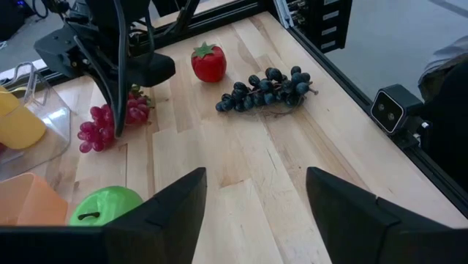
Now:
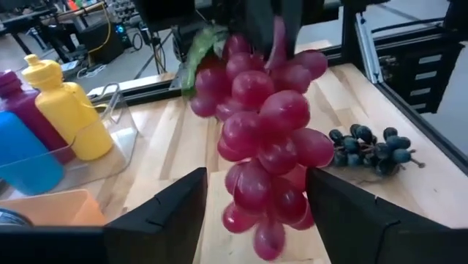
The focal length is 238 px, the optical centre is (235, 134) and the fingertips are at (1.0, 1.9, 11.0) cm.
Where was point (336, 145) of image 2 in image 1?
[255, 89]
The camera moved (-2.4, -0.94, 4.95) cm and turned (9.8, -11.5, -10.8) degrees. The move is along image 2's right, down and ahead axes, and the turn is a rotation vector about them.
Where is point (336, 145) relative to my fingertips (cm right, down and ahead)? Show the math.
Match in image 1: (255, 89)
Lens distortion: small
Without the rotation = (255, 89) rotated by (-9.8, 11.5, 10.8) degrees = (308, 138)
Shift in x = 308 - 336 = -28 px
Pixels from centre = 308 - 235 = 73 px
Depth = (focal length * move right - pixels from centre * move ahead) / shift = (238 * (-2.4) - 73 * 4.95) / (-28) = (-571.2 - 361.35) / (-28) = -932.55 / (-28) = 33.3 cm
Right of the camera = (x - centre x) * depth / focal length = (336 - 235) * 33.3 / 238 = 14.1 cm
Down from the camera = (y - centre y) * depth / focal length = (145 - 134) * 33.3 / 238 = 1.5 cm
From the fingertips = (right, down, depth) - fingertips = (14.1, 1.5, 33.3) - (1.0, 1.9, 11.0) = (13.1, -0.4, 22.3) cm
Is that point where the fingertips would close? no
